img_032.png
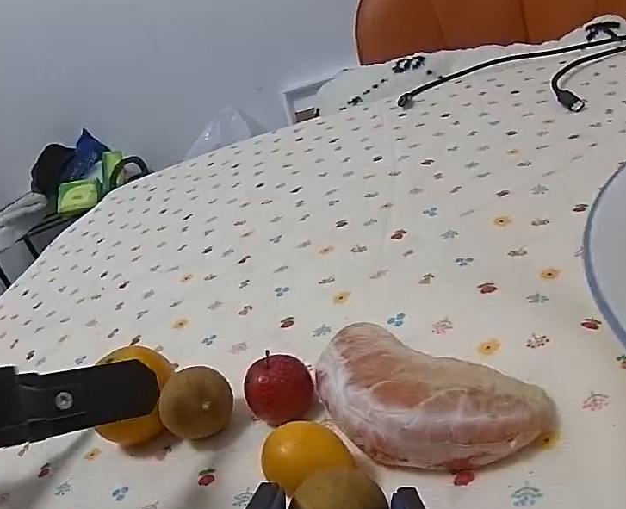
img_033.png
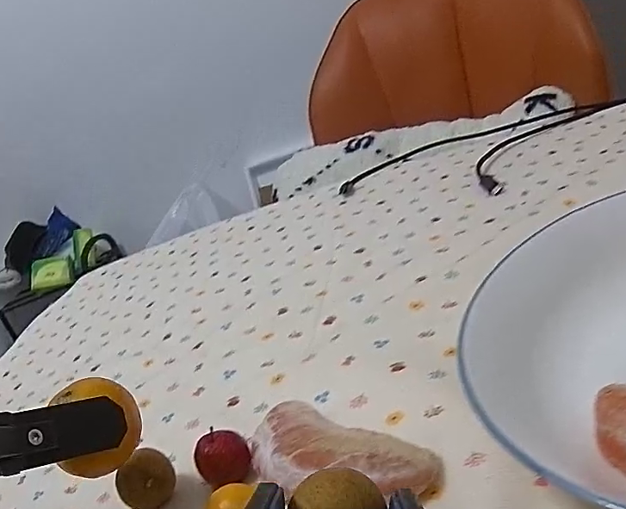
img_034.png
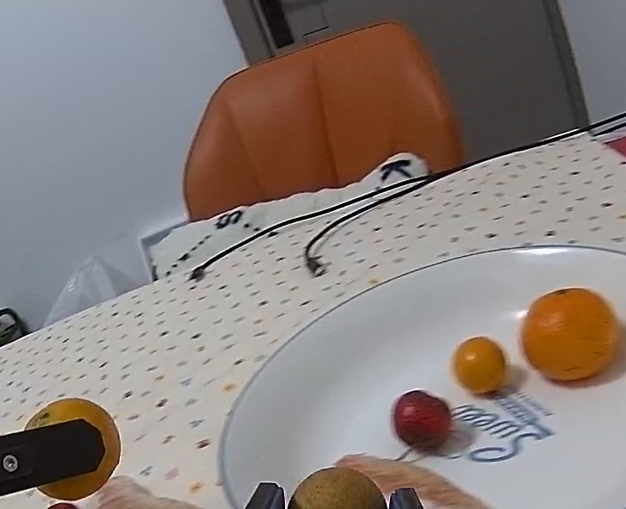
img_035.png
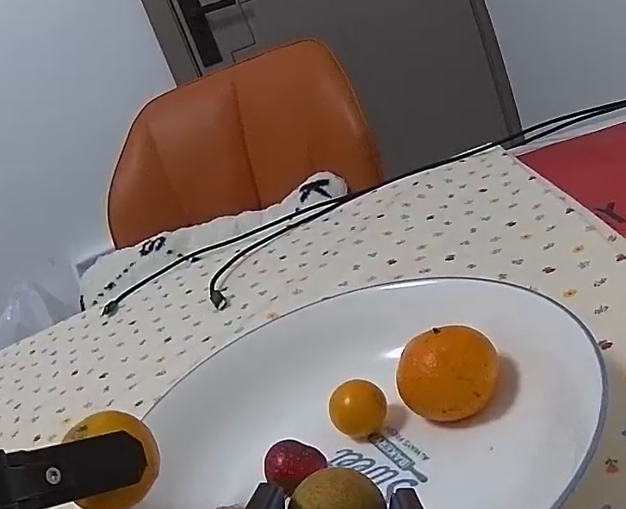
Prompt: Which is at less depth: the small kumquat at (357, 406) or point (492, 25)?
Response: small kumquat at (357, 406)

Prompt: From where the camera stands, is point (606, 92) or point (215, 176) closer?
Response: point (215, 176)

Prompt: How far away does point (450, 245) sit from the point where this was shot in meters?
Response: 0.442

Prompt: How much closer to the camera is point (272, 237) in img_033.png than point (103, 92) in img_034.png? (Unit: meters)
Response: 1.239

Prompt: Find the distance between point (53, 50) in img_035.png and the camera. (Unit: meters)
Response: 1.663

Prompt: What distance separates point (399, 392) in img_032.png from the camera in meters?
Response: 0.182

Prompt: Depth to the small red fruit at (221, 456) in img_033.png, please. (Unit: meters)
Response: 0.253

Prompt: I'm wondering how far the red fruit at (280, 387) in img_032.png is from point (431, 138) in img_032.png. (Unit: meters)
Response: 0.256

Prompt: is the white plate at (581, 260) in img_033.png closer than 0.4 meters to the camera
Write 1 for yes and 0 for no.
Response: 1

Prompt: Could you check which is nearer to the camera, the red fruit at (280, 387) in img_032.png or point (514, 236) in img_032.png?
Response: red fruit at (280, 387) in img_032.png

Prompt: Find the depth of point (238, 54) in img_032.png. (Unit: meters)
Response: 1.791

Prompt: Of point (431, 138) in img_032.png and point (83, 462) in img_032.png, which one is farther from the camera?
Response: point (431, 138) in img_032.png

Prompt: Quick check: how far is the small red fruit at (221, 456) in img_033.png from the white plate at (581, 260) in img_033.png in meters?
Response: 0.174

